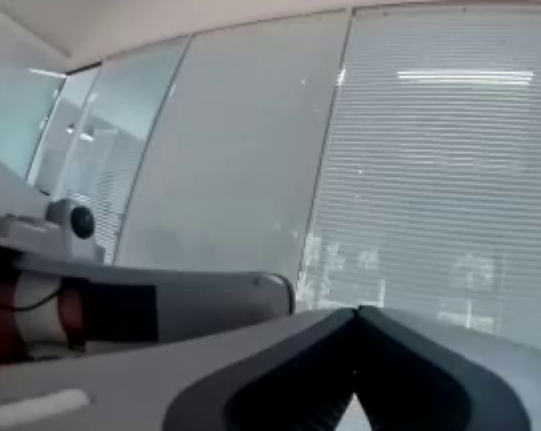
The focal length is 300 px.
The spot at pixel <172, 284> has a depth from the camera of 4.4 in.
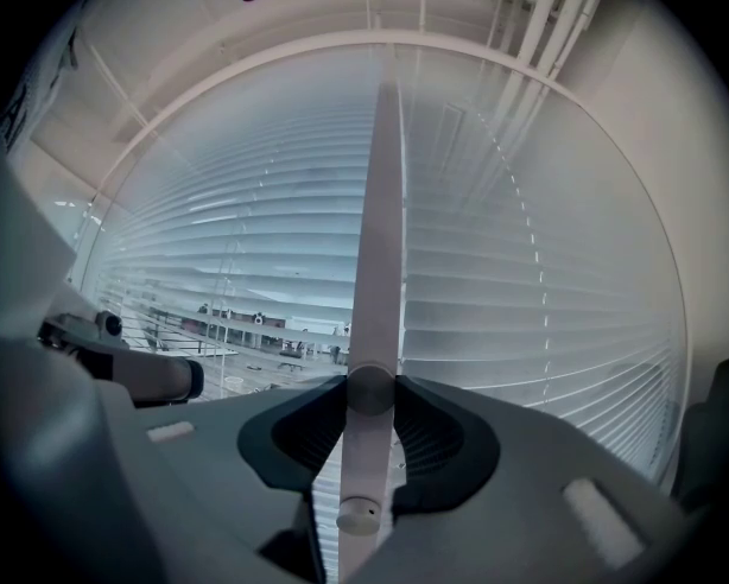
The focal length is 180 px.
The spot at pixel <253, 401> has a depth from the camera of 2.5 in.
